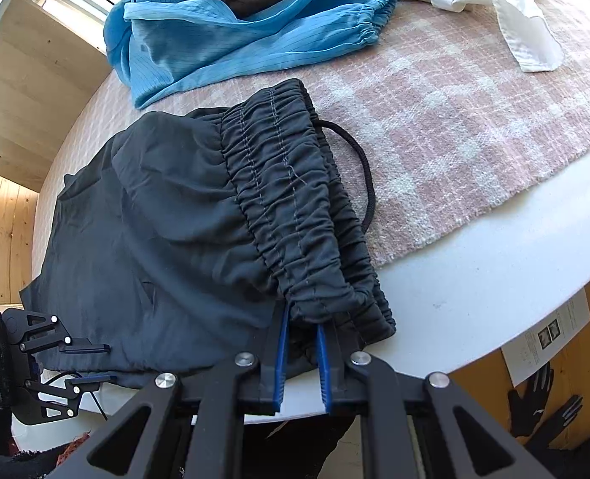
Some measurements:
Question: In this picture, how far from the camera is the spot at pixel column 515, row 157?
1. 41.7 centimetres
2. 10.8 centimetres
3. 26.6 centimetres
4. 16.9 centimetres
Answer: 2. 10.8 centimetres

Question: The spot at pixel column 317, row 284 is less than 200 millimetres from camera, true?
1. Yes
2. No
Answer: 1. Yes

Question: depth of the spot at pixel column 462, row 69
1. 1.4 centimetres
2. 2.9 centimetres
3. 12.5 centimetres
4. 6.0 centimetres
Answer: 3. 12.5 centimetres

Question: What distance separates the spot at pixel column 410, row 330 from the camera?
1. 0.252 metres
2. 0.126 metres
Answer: 2. 0.126 metres

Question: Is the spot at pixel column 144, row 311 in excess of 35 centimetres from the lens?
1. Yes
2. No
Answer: 2. No

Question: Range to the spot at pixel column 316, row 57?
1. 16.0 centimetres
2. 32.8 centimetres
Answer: 1. 16.0 centimetres

